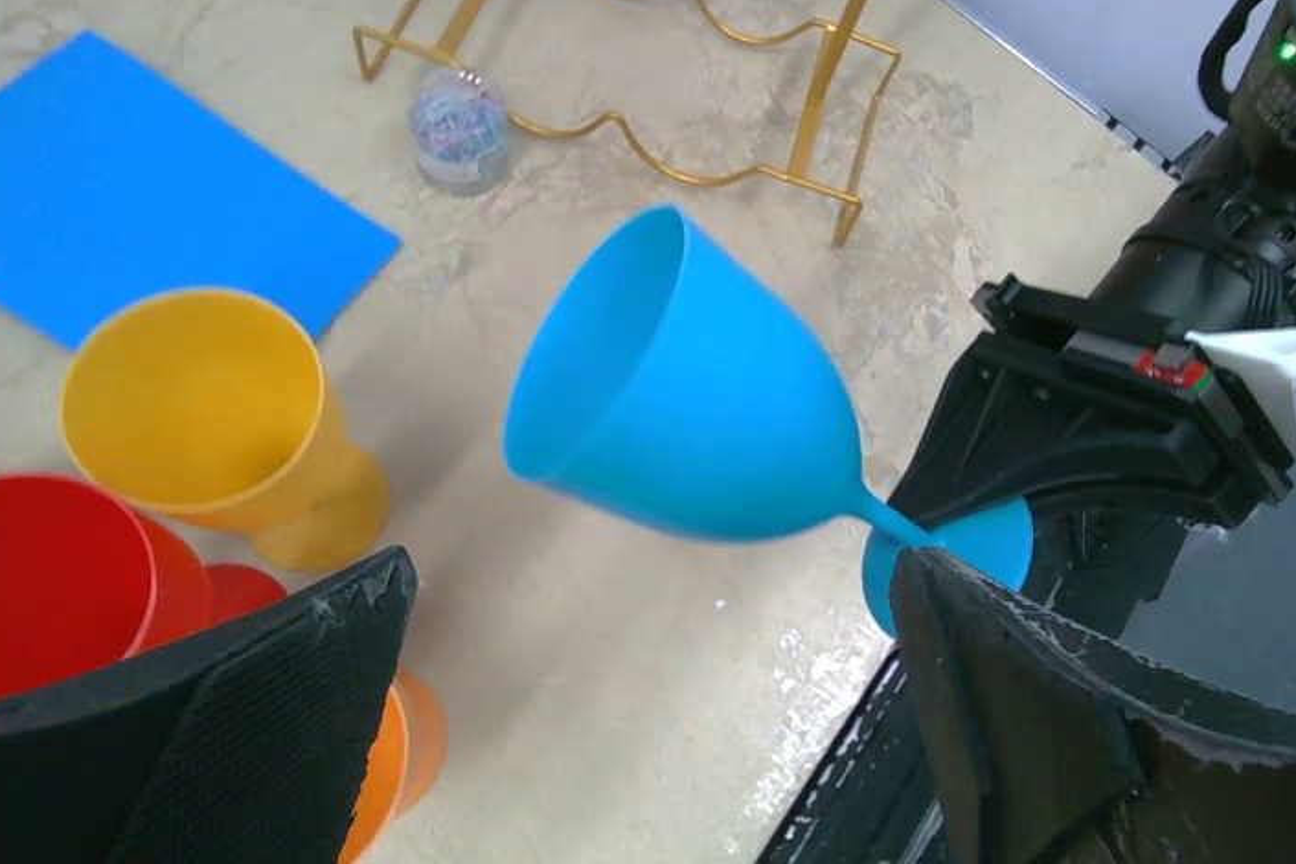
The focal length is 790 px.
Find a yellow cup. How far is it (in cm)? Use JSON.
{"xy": [203, 421], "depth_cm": 32.9}
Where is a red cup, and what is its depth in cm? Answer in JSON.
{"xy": [63, 583], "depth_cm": 27.7}
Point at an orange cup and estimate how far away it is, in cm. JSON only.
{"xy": [386, 789], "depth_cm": 28.2}
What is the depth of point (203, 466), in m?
0.329
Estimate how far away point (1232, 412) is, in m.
0.227
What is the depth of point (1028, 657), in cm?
9.8
